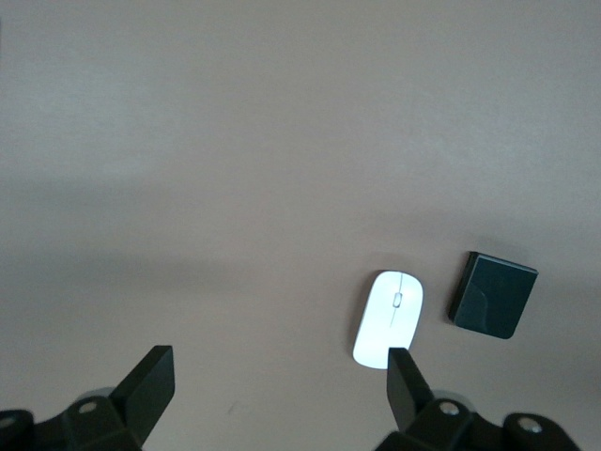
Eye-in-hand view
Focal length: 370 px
<question>How wide do my fingers need to spread to hold the phone? Tell me briefly.</question>
<answer>77 millimeters, roughly.</answer>
<question>Say the depth of the mouse. Answer in a sentence.</question>
<answer>It's about 378 millimeters away.</answer>
<question>Width of the mouse greater than 100 millimeters? Write 1 for yes and 0 for no.</question>
<answer>0</answer>
<question>How long is the mouse physically? Answer in a sentence.</question>
<answer>It measures roughly 109 millimeters.</answer>
